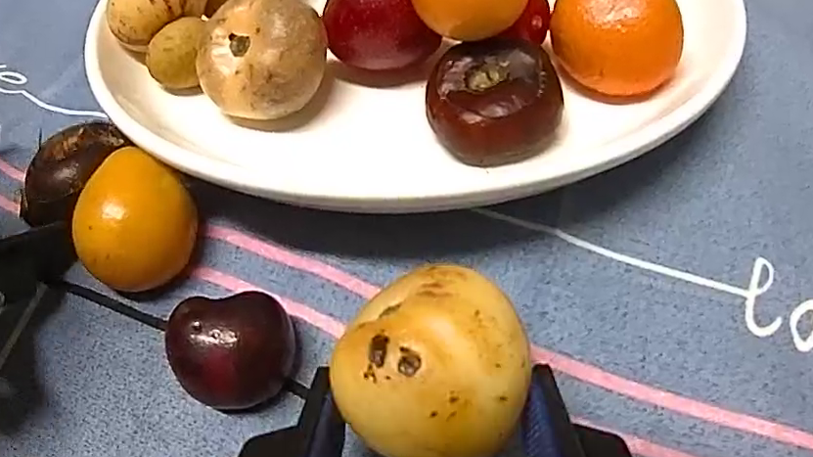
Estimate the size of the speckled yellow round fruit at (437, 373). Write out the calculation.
Physical size ≈ 3.7 cm
Endpoints: (366, 445), (510, 301)
Size in pixels = √((510 - 366)² + (445 - 301)²) = 204 px
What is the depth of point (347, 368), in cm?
10.4
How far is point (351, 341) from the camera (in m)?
0.106
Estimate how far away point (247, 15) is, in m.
0.174
